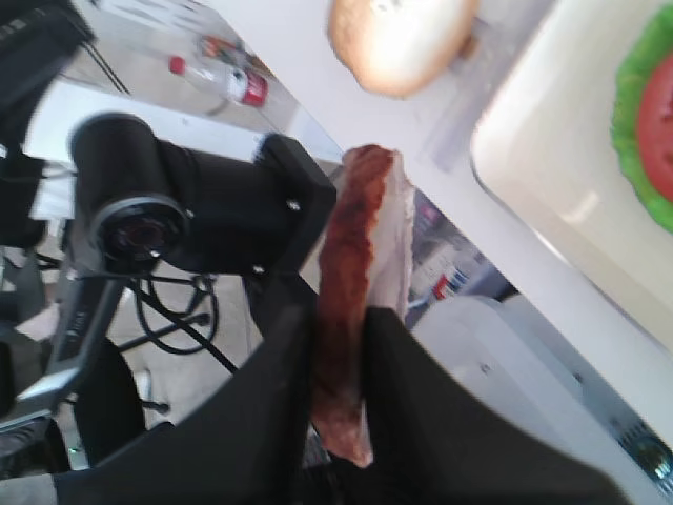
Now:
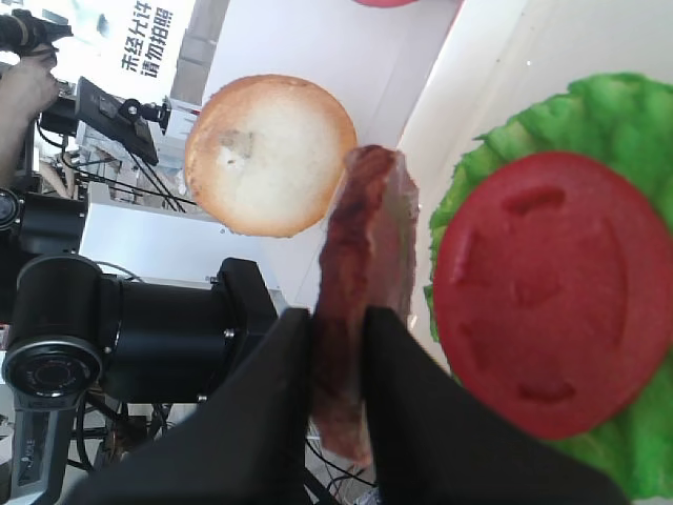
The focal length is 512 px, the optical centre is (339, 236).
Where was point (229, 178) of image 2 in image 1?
[376, 26]
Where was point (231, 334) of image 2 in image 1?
[294, 204]
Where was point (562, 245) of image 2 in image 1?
out of view
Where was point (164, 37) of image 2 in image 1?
out of view
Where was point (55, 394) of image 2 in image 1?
[144, 256]
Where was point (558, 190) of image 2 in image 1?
out of view
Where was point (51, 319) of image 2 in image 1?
[137, 178]
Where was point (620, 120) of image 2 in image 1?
out of view
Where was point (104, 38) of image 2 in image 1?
out of view
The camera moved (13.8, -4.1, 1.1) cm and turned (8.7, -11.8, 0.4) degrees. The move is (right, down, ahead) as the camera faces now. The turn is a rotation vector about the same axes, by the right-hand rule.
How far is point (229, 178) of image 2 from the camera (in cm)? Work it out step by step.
Match in image 1: (376, 26)
Lens distortion: small
With the camera's turn undone = (376, 26) rotated by (-8.7, 11.8, -0.4) degrees = (480, 106)
Parallax in x = 480 - 229 = 251 px
Pixels from centre = 480 - 339 = 141 px
Depth = (focal length × move right - pixels from centre × move ahead) / parallax = (512 × 13.8 - 141 × 1.1) / 251 = (7065.6 - 155.1) / 251 = 6910.5 / 251 = 27.5 cm
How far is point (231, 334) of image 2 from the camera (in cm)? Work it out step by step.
Match in image 1: (294, 204)
Lens distortion: small
With the camera's turn undone = (294, 204) rotated by (-8.7, 11.8, -0.4) degrees = (400, 282)
Parallax in x = 400 - 231 = 169 px
Pixels from centre = 400 - 339 = 61 px
Depth = (focal length × move right - pixels from centre × move ahead) / parallax = (512 × 13.8 - 61 × 1.1) / 169 = (7065.6 - 67.1) / 169 = 6998.5 / 169 = 41.4 cm
